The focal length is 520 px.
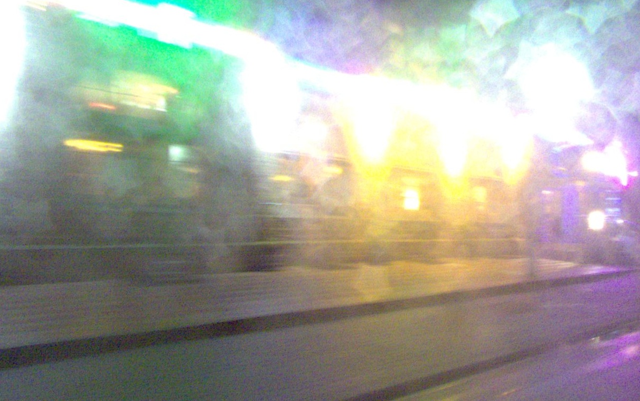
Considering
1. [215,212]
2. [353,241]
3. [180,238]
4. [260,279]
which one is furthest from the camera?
[353,241]

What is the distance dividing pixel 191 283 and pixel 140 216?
1.66m

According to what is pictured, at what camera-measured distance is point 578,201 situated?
73.1ft

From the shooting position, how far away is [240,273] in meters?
10.8

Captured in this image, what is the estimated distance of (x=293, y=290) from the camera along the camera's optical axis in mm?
8956

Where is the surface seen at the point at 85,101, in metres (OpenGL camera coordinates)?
(-4.18, 1.69, -9.35)

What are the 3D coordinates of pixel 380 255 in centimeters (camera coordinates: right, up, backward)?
(163, -140, -1394)

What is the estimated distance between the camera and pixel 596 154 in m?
18.2

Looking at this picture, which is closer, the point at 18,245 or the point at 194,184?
the point at 18,245

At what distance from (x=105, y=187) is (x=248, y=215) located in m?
2.99

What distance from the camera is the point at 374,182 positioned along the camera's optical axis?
1460 centimetres

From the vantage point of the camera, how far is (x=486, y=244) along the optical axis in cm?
1828

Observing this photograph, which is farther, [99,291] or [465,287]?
[465,287]

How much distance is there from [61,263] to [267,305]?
377 cm

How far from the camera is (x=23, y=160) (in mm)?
8407

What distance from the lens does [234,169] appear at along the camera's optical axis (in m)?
11.1

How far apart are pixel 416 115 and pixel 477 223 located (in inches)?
179

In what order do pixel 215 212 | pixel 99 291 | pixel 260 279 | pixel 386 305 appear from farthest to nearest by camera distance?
1. pixel 215 212
2. pixel 260 279
3. pixel 386 305
4. pixel 99 291

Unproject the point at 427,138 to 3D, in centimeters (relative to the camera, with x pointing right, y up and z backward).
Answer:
(337, 185, -1654)

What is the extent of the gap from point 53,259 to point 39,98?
2.57 metres

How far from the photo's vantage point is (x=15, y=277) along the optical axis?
818cm

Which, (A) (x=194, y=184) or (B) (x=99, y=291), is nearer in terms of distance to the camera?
(B) (x=99, y=291)

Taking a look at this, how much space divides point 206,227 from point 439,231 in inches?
335
